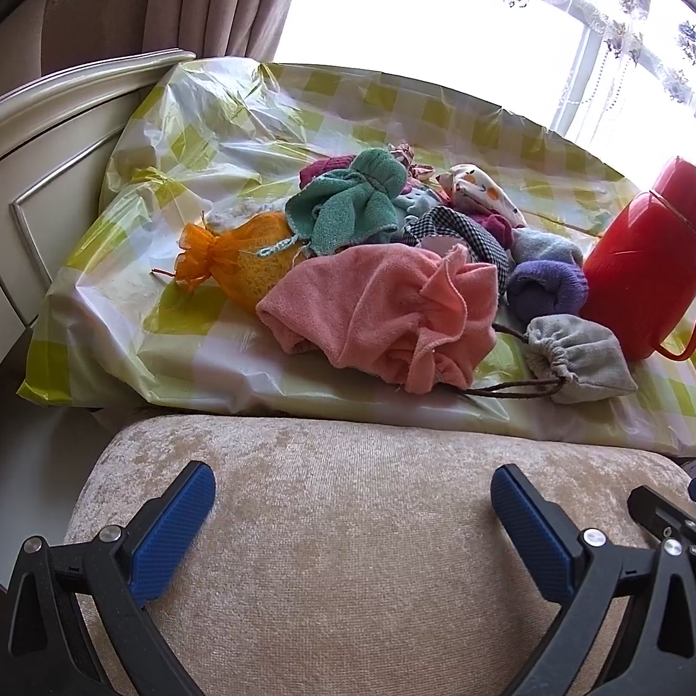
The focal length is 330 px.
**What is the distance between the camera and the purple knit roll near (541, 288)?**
Approximately 23.7 centimeters.

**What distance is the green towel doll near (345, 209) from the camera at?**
Approximately 22.6 centimeters.

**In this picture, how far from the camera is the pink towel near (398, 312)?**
Approximately 18.1 centimeters.

